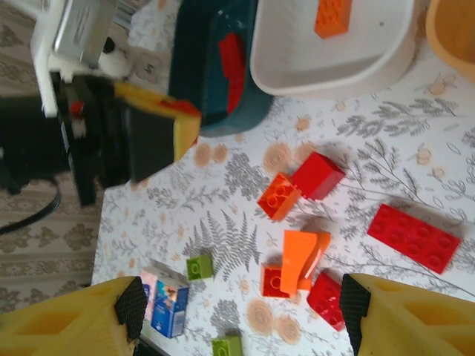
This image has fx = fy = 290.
Which direction, right or left, would the green brick located at [200, 266] need to go to end up on the other side of the red lego located at [413, 237] as seen by the camera? Answer in JSON.

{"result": "right"}

Does moving the green brick located at [200, 266] a short way to the left in the image take it farther from the red lego located at [413, 237]? Answer in JSON.

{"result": "yes"}

With view-space z negative in front of the camera, would the red lego located at [413, 237] or the green brick located at [200, 266] have a z of greater magnitude? Answer the red lego located at [413, 237] or the green brick located at [200, 266]. Answer in JSON.

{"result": "the green brick"}

